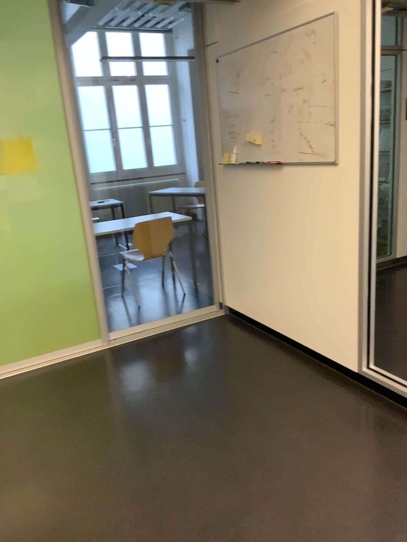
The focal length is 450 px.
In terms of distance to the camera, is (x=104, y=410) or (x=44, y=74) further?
(x=44, y=74)

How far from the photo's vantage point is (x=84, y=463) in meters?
2.20

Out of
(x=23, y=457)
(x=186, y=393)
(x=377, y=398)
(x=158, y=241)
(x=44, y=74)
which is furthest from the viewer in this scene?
(x=158, y=241)

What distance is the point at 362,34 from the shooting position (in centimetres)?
221

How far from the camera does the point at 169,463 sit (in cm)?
215

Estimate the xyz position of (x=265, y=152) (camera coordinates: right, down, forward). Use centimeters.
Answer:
(41, -75, 301)

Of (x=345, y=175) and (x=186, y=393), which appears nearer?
(x=345, y=175)

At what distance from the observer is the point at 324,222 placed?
2.66 metres

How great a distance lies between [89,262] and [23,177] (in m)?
0.75

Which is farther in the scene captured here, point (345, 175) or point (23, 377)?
point (23, 377)

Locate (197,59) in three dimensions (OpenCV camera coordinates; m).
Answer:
(-0.04, -1.62, 3.56)

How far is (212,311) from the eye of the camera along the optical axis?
13.1 ft

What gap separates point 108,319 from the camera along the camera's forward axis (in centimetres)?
406

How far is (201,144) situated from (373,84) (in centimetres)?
173

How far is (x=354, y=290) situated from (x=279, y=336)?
35.1 inches

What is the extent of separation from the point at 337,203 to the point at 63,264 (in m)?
1.94

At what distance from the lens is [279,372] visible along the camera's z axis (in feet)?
9.51

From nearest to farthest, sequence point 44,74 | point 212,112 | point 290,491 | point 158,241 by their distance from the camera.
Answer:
point 290,491
point 44,74
point 212,112
point 158,241

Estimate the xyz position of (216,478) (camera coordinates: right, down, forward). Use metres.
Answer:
(0.06, 0.96, 2.03)

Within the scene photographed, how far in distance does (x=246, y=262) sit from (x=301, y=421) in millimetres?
1451

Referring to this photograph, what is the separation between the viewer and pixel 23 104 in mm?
2945

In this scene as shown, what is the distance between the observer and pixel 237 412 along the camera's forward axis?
2.51 meters

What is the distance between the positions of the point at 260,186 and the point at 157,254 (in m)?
1.56
